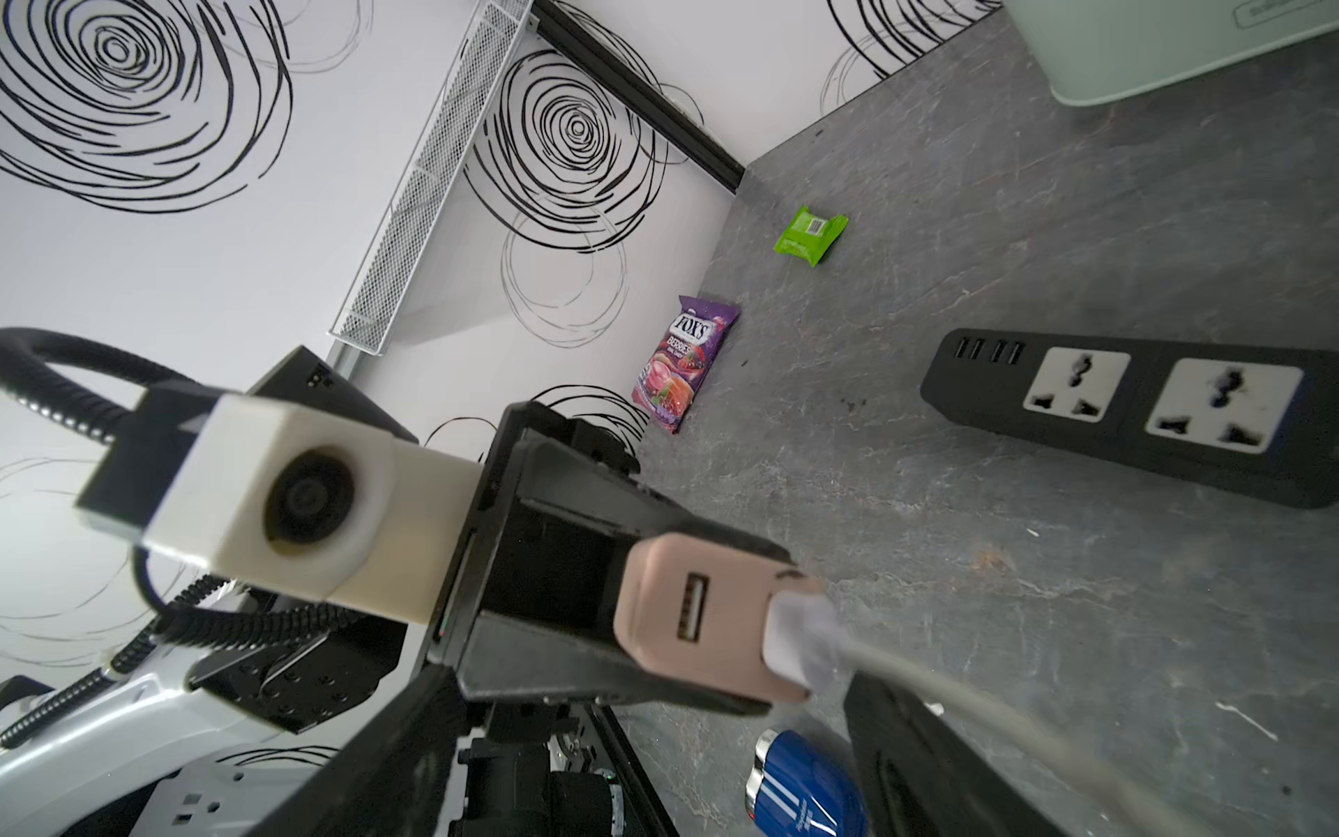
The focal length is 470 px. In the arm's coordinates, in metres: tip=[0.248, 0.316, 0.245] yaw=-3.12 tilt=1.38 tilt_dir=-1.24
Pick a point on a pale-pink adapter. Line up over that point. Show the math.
Pale-pink adapter: at (696, 616)
Where the gripper would land: (659, 684)
Offset right in the picture ≈ 0.011 m
Offset up in the picture ≈ 0.009 m
Picture right, in the arm's axes = (cos(yaw), sin(yaw)) = (cos(-3.12), sin(-3.12)) = (-1.000, -0.022)
Picture up, in the arm's axes = (-sin(yaw), cos(yaw)) = (0.022, -1.000)
Move = offset right * picture right + offset up * picture up = 0.011 * (-1.000, -0.022) + 0.009 * (0.022, -1.000) = (-0.011, -0.009) m
Goal = tip + move = (0.248, 0.316) + (-0.011, -0.009) = (0.237, 0.307) m
Length of the move = sqrt((-0.011)^2 + (-0.009)^2) = 0.014 m
Lined up already (within 0.02 m)? 0.014 < 0.02, so yes
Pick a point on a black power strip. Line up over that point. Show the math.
Black power strip: at (1144, 414)
Where the gripper would land: (659, 684)
Offset right in the picture ≈ 0.077 m
Offset up in the picture ≈ 0.114 m
Picture right, in the arm's axes = (cos(yaw), sin(yaw)) = (cos(-3.12), sin(-3.12)) = (-1.000, -0.022)
Picture up, in the arm's axes = (-sin(yaw), cos(yaw)) = (0.022, -1.000)
Move = offset right * picture right + offset up * picture up = 0.077 * (-1.000, -0.022) + 0.114 * (0.022, -1.000) = (-0.074, -0.116) m
Goal = tip + move = (0.248, 0.316) + (-0.074, -0.116) = (0.174, 0.200) m
Length of the move = sqrt((-0.074)^2 + (-0.116)^2) = 0.138 m
Lined up already (within 0.02 m)? 0.138 >= 0.02, so no
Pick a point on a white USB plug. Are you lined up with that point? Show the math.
White USB plug: at (796, 642)
Where the gripper would land: (659, 684)
Offset right in the picture ≈ 0.020 m
Offset up in the picture ≈ 0.005 m
Picture right, in the arm's axes = (cos(yaw), sin(yaw)) = (cos(-3.12), sin(-3.12)) = (-1.000, -0.022)
Picture up, in the arm's axes = (-sin(yaw), cos(yaw)) = (0.022, -1.000)
Move = offset right * picture right + offset up * picture up = 0.020 * (-1.000, -0.022) + 0.005 * (0.022, -1.000) = (-0.020, -0.005) m
Goal = tip + move = (0.248, 0.316) + (-0.020, -0.005) = (0.228, 0.311) m
Length of the move = sqrt((-0.020)^2 + (-0.005)^2) = 0.021 m
Lined up (within 0.02 m)? 0.021 >= 0.02, so no
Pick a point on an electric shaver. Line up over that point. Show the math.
Electric shaver: at (805, 790)
Where the gripper would land: (659, 684)
Offset right in the picture ≈ -0.147 m (as if seen from straight overhead; perspective puts the point's pixel right of the landing spot)
Offset up in the picture ≈ 0.009 m (as if seen from straight overhead; perspective puts the point's pixel below the landing spot)
Picture right, in the arm's axes = (cos(yaw), sin(yaw)) = (cos(-3.12), sin(-3.12)) = (-1.000, -0.022)
Picture up, in the arm's axes = (-sin(yaw), cos(yaw)) = (0.022, -1.000)
Move = offset right * picture right + offset up * picture up = -0.147 * (-1.000, -0.022) + 0.009 * (0.022, -1.000) = (0.147, -0.006) m
Goal = tip + move = (0.248, 0.316) + (0.147, -0.006) = (0.395, 0.310) m
Length of the move = sqrt(0.147^2 + (-0.006)^2) = 0.147 m
Lined up already (within 0.02 m)? 0.147 >= 0.02, so no
